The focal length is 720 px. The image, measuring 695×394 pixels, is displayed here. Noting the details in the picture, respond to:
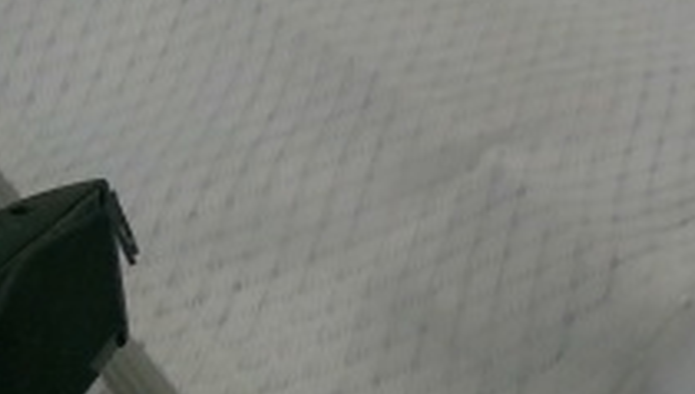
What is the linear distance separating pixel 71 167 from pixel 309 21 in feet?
0.21

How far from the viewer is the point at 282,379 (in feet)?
0.48

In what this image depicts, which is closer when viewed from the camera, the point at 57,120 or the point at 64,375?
the point at 64,375

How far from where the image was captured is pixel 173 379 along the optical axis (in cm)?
14.6

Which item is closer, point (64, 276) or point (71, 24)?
point (64, 276)

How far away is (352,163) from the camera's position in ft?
0.54

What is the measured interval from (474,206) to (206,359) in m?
0.07

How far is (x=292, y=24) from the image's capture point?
0.18 metres

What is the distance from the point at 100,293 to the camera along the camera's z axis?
89mm

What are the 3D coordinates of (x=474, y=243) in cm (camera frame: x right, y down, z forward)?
(2.8, 1.0, 15.6)

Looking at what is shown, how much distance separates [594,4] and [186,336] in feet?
0.42

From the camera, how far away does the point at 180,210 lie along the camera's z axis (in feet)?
0.52

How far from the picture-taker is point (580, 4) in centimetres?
18.1

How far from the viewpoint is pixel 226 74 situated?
17.3 cm

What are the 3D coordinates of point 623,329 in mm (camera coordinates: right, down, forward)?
(60, 28, 151)

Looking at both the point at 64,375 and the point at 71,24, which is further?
the point at 71,24

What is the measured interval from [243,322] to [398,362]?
3.3cm

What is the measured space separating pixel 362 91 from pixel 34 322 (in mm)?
108

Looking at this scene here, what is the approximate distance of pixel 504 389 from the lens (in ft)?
0.48

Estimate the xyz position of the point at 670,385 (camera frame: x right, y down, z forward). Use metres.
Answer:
(0.068, 0.040, 0.147)

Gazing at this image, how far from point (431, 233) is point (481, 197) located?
0.01m
